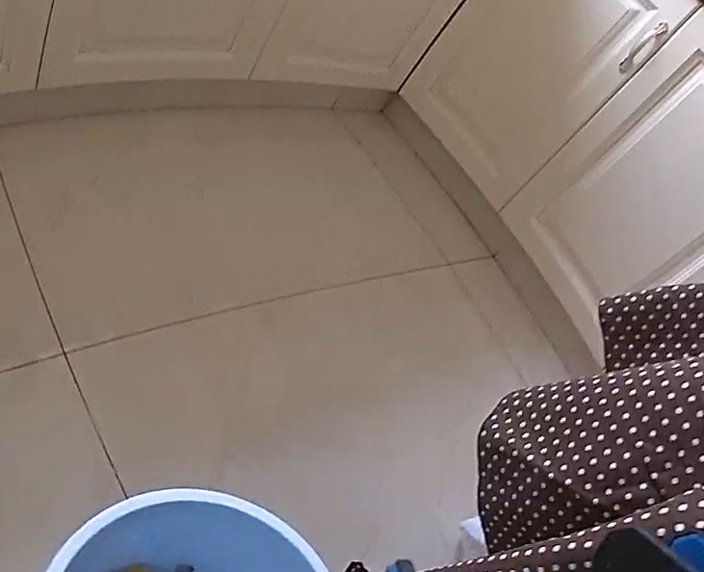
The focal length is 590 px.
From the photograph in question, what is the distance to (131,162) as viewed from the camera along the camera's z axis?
95.6cm

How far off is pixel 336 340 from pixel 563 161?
0.617 m

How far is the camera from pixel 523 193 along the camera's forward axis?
124.0 centimetres

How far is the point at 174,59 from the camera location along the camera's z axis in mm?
988

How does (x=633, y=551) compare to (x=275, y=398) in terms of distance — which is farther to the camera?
(x=275, y=398)

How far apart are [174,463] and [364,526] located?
272 mm

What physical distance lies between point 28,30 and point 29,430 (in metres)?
0.602

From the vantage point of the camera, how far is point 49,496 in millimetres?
577

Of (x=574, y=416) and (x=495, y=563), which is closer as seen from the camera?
(x=495, y=563)

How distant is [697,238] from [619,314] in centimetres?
62.7

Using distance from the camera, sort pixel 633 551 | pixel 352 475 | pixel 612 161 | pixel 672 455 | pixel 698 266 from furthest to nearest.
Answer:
1. pixel 612 161
2. pixel 698 266
3. pixel 352 475
4. pixel 672 455
5. pixel 633 551

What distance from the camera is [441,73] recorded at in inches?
52.49

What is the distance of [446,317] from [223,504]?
755 mm

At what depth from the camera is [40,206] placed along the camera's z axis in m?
0.813

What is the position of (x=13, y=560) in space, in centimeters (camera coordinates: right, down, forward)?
(-36.4, 27.9, 51.2)

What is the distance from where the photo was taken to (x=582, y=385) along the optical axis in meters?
0.412

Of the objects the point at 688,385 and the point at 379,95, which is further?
the point at 379,95

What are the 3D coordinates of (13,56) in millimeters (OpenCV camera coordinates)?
(-498, -390, 771)

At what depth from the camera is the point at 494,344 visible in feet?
3.730

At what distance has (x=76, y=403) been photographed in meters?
0.664

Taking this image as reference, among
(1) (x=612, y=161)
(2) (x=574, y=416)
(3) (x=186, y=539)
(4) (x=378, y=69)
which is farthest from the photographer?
(4) (x=378, y=69)

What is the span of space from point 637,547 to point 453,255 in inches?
44.95

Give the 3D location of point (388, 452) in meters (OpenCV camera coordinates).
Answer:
(0.056, 0.243, 0.854)
